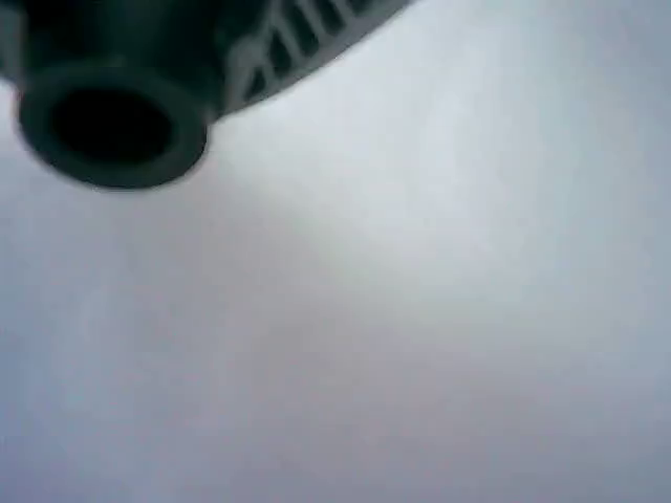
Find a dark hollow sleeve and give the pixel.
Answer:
[110, 126]

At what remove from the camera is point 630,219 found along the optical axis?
5.77 inches

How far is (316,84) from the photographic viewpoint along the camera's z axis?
135 mm

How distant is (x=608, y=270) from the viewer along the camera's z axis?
15.4cm

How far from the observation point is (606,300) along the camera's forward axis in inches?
6.22

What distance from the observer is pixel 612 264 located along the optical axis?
15.3 cm

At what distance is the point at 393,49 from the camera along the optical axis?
130 mm

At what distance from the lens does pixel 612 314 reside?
16.0 centimetres

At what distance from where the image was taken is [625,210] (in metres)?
0.146
